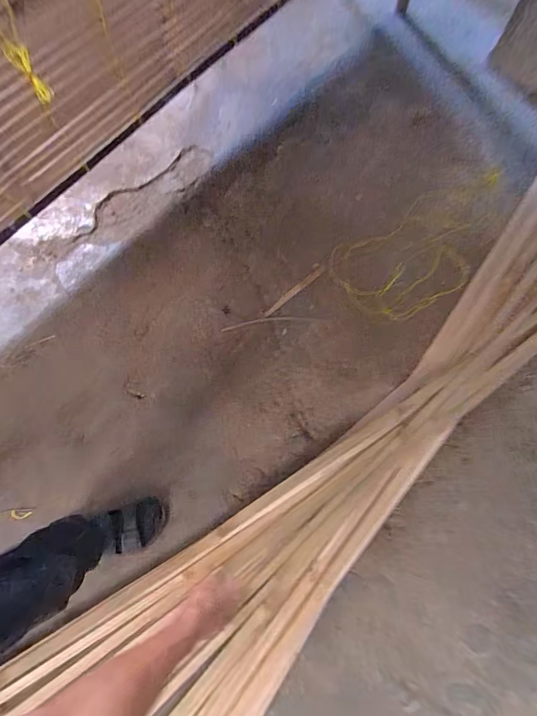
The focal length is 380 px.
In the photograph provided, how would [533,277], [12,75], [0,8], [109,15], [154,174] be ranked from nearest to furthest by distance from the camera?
[0,8], [12,75], [109,15], [533,277], [154,174]

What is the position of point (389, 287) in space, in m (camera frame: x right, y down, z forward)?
(0.326, -0.189, 1.017)

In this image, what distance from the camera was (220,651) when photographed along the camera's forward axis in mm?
726

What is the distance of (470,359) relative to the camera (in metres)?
0.89

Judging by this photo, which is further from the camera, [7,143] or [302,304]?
[302,304]

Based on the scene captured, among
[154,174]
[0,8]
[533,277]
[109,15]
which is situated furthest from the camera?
[154,174]

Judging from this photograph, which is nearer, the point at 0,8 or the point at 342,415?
the point at 0,8

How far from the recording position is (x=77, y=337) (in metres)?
0.95

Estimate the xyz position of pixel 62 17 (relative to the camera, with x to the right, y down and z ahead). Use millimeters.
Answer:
(-375, -618, 686)

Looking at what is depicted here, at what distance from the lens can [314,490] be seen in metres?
0.81

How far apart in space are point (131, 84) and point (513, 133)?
3.625 feet

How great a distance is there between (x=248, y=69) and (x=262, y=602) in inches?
54.49

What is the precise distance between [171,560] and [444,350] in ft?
2.59

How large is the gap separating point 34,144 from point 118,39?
0.28 metres

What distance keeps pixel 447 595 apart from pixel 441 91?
56.74 inches

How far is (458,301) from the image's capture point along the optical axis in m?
0.98

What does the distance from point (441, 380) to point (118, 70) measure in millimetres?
1008

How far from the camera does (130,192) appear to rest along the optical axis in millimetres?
1073

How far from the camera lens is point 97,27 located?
2.439 ft

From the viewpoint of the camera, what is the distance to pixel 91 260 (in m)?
1.01

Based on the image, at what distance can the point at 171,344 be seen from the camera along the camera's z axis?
0.96 meters

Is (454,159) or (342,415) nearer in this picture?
(342,415)

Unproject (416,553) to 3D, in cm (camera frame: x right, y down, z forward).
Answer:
(32.0, 42.1, 81.5)
